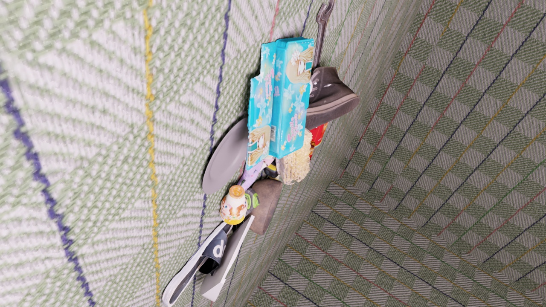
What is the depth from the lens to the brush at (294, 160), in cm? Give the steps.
Edge pixels: (312, 135), (277, 171)
Real size parallel to the image plane ≈ 12.8 cm
Size in pixels = √((312 - 277)² + (171 - 135)²) = 50 px
Focal length ≈ 390 px
Distance = focal length · real size / size in pixels = 390 · 12.8 / 50 = 99.8 cm
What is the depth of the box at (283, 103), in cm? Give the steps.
Edge pixels: (285, 38), (274, 157)
Real size parallel to the image plane ≈ 22.4 cm
Size in pixels = √((285 - 274)² + (157 - 38)²) = 120 px
Distance = focal length · real size / size in pixels = 390 · 22.4 / 120 = 72.8 cm
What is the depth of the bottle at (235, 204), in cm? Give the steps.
Edge pixels: (239, 185), (229, 224)
Real size parallel to the image plane ≈ 9.5 cm
Size in pixels = √((239 - 229)² + (224 - 185)²) = 40 px
Distance = focal length · real size / size in pixels = 390 · 9.5 / 40 = 92.6 cm
